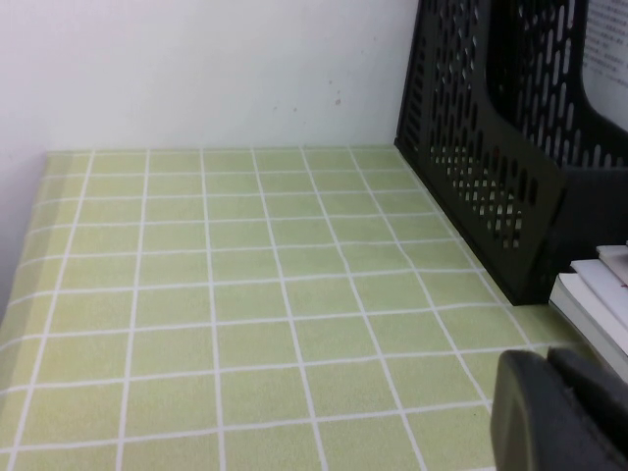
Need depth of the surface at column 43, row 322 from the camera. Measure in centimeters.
~39.2 cm.
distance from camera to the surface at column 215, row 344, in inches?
~15.1 in.
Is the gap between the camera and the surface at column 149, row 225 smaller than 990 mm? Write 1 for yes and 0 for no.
1
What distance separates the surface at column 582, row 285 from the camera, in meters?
~0.386 m.
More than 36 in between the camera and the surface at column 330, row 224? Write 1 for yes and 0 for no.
0
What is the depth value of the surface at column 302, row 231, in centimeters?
~50.5 cm.
